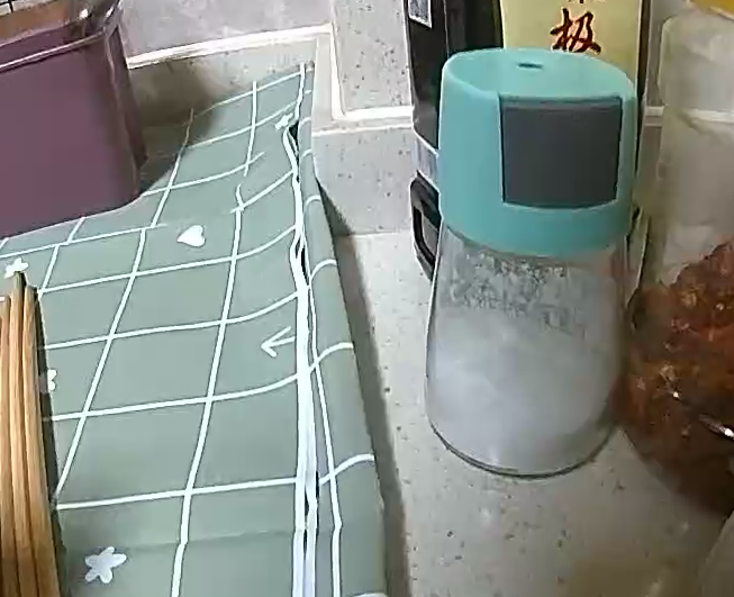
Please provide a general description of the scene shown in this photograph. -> The photograph shows a speckled countertop holding a transparent container of white contents with a teal lid, alongside other containers, one of which has reddish-brown contents. To the left, a green and white cloth or mat lies beneath a purple container and several slender wooden sticks. A tiled surface is visible toward the back.
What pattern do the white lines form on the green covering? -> A grid pattern
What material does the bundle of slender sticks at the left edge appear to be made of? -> Wood or bamboo
Quick one: depth of the teal cap at x=531, y=169, in millimetres? A rough figure will do. -> Approx. 154 millimetres.
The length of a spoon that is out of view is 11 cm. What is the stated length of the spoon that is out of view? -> The stated length of the spoon is 11 cm.
Looking at this photo, is the point at x=314, y=121 or the point at x=631, y=164 farther from where the picture was taken? -> The point at x=314, y=121.
